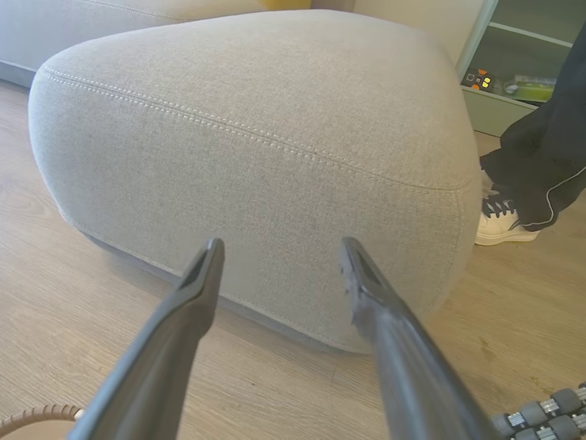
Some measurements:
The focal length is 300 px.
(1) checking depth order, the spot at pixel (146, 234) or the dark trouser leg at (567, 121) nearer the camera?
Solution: spot at pixel (146, 234)
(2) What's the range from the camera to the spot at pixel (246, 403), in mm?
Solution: 415
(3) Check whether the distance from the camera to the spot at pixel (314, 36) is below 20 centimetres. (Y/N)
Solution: N
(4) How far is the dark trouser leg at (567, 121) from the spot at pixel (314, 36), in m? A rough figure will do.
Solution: 0.56
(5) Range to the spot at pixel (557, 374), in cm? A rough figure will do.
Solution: 53
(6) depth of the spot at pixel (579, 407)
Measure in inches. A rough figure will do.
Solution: 11
